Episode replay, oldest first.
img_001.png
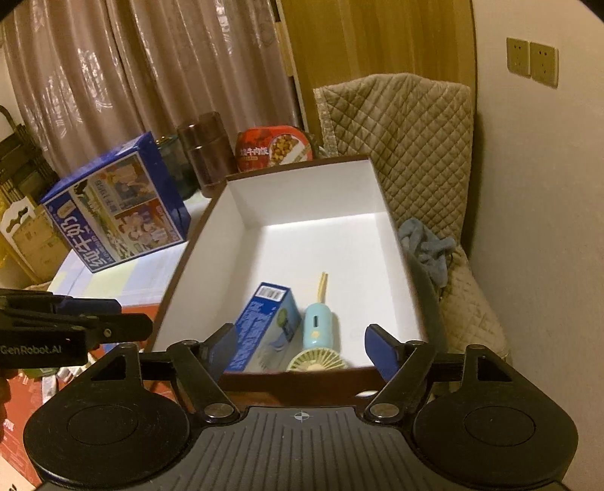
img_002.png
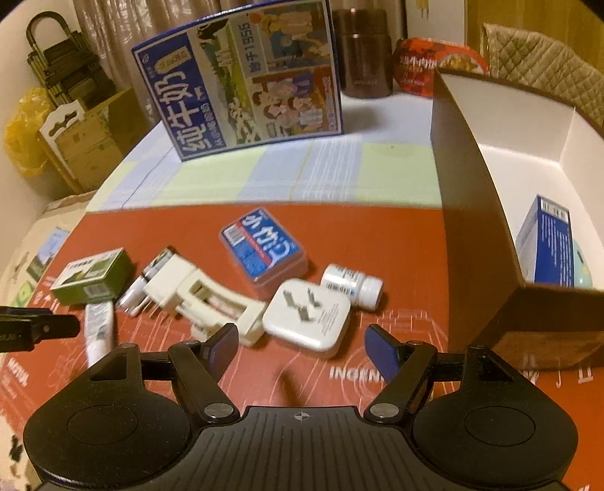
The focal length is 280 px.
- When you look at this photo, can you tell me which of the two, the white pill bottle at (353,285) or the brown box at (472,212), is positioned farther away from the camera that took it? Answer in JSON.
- {"answer": "white pill bottle"}
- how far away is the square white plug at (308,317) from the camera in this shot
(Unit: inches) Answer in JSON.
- {"answer_in": 7.8}
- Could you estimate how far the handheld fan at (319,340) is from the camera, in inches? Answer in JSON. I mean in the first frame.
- {"answer_in": 11.9}
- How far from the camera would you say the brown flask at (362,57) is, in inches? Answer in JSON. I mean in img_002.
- {"answer_in": 16.4}
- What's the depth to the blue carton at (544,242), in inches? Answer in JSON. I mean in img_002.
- {"answer_in": 6.1}
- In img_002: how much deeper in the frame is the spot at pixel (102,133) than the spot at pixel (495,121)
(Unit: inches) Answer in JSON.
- {"answer_in": 22.5}
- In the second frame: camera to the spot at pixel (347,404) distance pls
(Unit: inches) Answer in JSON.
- {"answer_in": 7.1}
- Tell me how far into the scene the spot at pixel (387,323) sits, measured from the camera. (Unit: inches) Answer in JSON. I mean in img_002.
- {"answer_in": 8.5}
